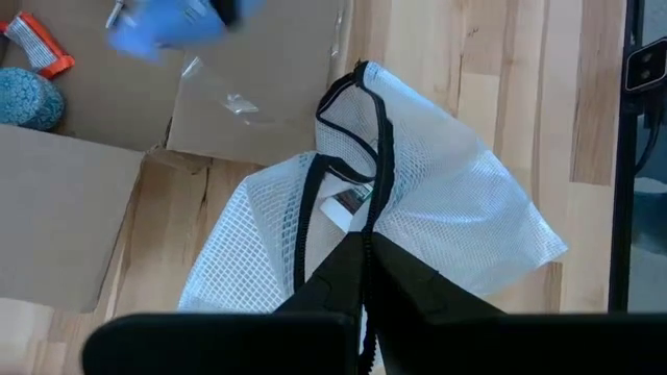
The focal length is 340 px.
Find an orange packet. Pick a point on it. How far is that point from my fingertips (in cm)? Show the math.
Where the fingertips would meet: pixel (367, 249), depth ~ 11.0 cm
Orange packet: pixel (42, 47), depth ~ 37.2 cm
Forward = object depth - fingertip depth = 37.2 - 11.0 = 26.2 cm
Right of the fingertips ~ -33.7 cm
Down from the fingertips ~ -17.8 cm
Distance = sqrt(forward**2 + right**2 + down**2) = sqrt(26.2**2 + (-33.7)**2 + (-17.8)**2) = 46.2 cm
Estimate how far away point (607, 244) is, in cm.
37.0
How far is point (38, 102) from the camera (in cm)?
33.9
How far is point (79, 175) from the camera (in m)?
0.266
